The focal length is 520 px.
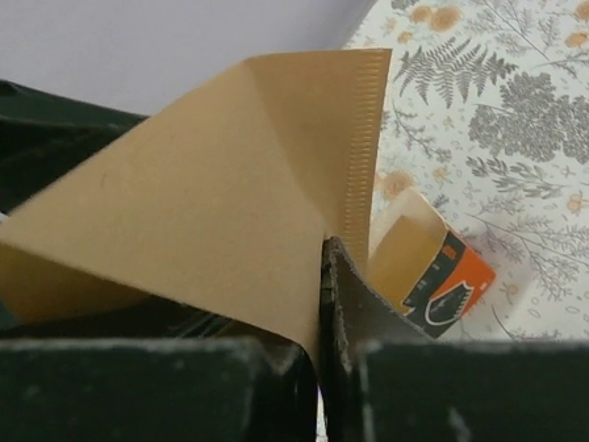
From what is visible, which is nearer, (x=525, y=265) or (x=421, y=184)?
(x=525, y=265)

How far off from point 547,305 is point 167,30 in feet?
1.74

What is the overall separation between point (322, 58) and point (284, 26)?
0.64 meters

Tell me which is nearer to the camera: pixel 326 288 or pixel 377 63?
pixel 326 288

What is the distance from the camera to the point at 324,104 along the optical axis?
14.0 cm

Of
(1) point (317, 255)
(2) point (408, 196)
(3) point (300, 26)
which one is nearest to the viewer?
(1) point (317, 255)

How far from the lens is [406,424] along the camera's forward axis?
32 mm

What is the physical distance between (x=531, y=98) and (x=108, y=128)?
500mm

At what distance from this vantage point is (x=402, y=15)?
68.6cm

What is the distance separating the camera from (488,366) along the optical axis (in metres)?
0.03

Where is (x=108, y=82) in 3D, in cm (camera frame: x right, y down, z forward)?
(-22.3, -16.7, 62.4)

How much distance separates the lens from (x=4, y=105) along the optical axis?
0.13m

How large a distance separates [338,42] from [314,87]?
0.69m

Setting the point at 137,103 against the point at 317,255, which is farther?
the point at 137,103

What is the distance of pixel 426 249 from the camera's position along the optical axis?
462 millimetres

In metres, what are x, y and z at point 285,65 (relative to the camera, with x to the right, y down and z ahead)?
(-0.002, -0.041, 0.134)

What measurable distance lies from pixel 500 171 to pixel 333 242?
1.430 feet

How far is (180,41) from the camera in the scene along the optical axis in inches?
25.77

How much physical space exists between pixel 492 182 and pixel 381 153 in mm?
146

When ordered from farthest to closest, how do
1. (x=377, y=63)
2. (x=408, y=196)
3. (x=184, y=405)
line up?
(x=408, y=196), (x=377, y=63), (x=184, y=405)

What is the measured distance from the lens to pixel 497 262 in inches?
19.25

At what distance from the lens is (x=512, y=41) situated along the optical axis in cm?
56.7

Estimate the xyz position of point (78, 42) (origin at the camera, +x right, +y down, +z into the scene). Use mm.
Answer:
(-244, -202, 584)
